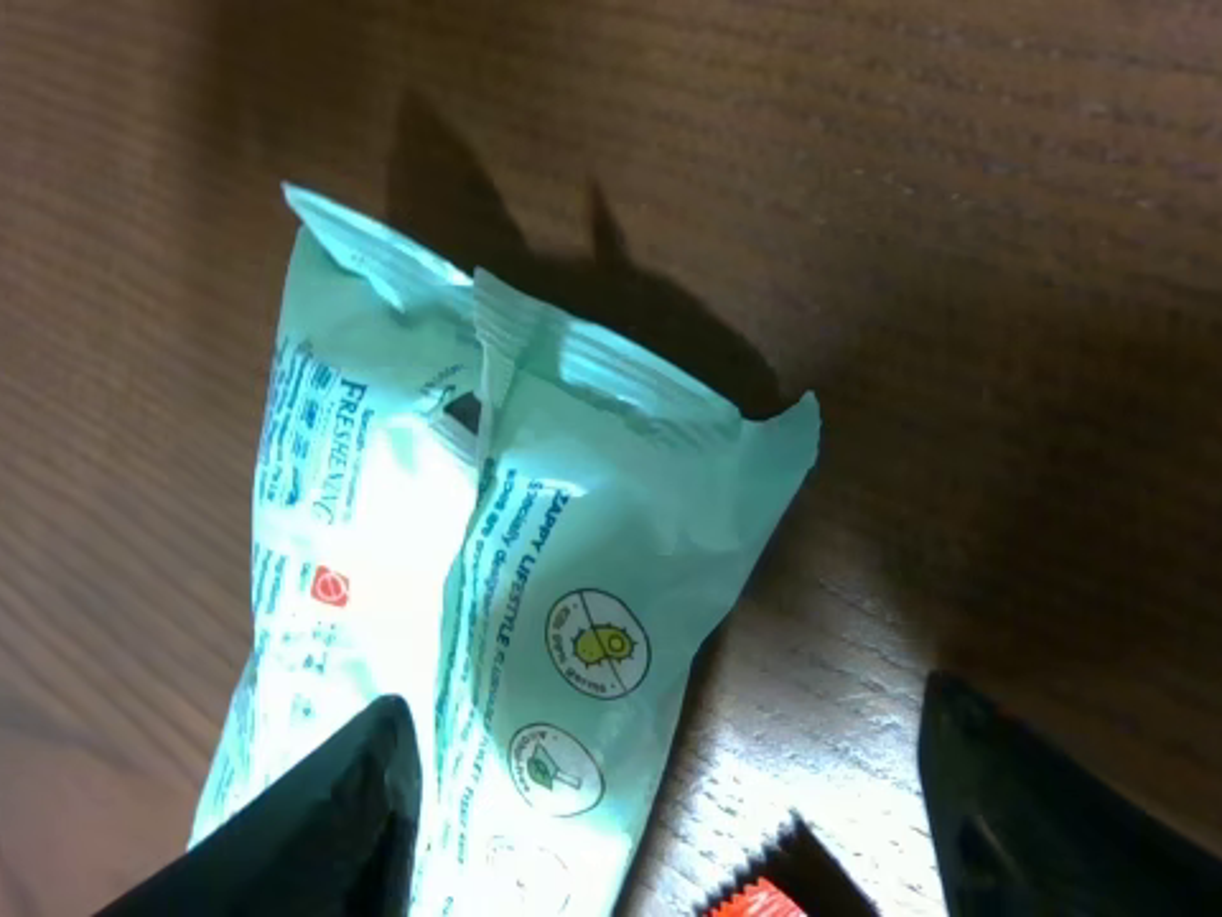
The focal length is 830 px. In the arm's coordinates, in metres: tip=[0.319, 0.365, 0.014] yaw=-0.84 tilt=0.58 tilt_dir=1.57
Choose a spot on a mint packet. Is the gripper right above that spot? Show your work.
Mint packet: at (490, 635)
Going straight down, the gripper lands at: (648, 758)
Offset right in the image: about -0.018 m
Offset up in the image: about 0.013 m
Image right, in the arm's axes = (cos(yaw), sin(yaw)) = (cos(-0.84), sin(-0.84)) = (0.667, -0.745)
Image up, in the arm's axes = (-sin(yaw), cos(yaw)) = (0.745, 0.667)
Move = offset right * image right + offset up * image up = -0.018 * (0.667, -0.745) + 0.013 * (0.745, 0.667) = (-0.002, 0.022) m
New position = tip + move = (0.319, 0.365) + (-0.002, 0.022) = (0.317, 0.387) m
Distance to move = sqrt((-0.002)^2 + 0.022^2) = 0.022 m
Lined up (within 0.02 m)? 0.022 >= 0.02, so no
